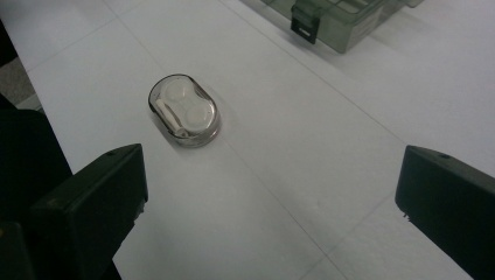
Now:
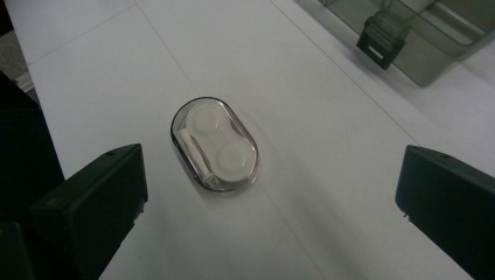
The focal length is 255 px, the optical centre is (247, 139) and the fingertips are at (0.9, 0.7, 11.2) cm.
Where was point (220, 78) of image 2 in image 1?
[186, 64]
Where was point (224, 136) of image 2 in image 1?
[190, 101]
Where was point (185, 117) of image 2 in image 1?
[159, 90]
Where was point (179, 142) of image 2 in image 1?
[155, 109]
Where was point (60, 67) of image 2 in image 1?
[55, 70]
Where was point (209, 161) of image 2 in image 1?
[179, 119]
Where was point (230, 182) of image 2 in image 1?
[196, 132]
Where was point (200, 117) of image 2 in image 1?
[171, 89]
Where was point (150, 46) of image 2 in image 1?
[129, 46]
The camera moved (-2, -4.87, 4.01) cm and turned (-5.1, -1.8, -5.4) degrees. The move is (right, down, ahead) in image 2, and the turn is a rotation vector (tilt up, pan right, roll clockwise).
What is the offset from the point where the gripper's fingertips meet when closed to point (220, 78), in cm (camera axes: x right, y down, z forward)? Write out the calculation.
Same point in image 1: (186, 64)
Lens distortion: small
Corrected for the turn = (186, 64) rotated by (5.1, 1.8, 5.4) degrees = (201, 34)
Shift in y = 34 - 78 = -44 px
Pixels from centre = 34 - 139 = -105 px
Depth = (focal length * move down - pixels from centre * move ahead) / shift = (255 * (-4.87) - (-105) * 4.01) / (-44) = (-1241.85 - (-421.05)) / (-44) = -820.8 / (-44) = 18.7 cm
Right of the camera = (x - centre x) * depth / focal length = (220 - 247) * 18.7 / 255 = -2.0 cm
Down from the camera = (y - centre y) * depth / focal length = (78 - 139) * 18.7 / 255 = -4.5 cm
From the fingertips = (right, down, depth) - fingertips = (-2.0, -4.5, 18.7) - (0.9, 0.7, 11.2) = (-2.9, -5.2, 7.5) cm
Would the fingertips close on that exact spot? no
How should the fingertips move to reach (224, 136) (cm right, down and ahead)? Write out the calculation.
Same point in image 1: (190, 101)
Lens distortion: small
Corrected for the turn = (190, 101) rotated by (5.1, 1.8, 5.4) degrees = (202, 73)
Shift in y = 73 - 136 = -63 px
Pixels from centre = 73 - 139 = -66 px
Depth = (focal length * move down - pixels from centre * move ahead) / shift = (255 * (-4.87) - (-66) * 4.01) / (-63) = (-1241.85 - (-264.66)) / (-63) = -977.19 / (-63) = 15.5 cm
Right of the camera = (x - centre x) * depth / focal length = (224 - 247) * 15.5 / 255 = -1.4 cm
Down from the camera = (y - centre y) * depth / focal length = (136 - 139) * 15.5 / 255 = -0.2 cm
From the fingertips = (right, down, depth) - fingertips = (-1.4, -0.2, 15.5) - (0.9, 0.7, 11.2) = (-2.3, -0.9, 4.3) cm
Would the fingertips close on that exact spot? no
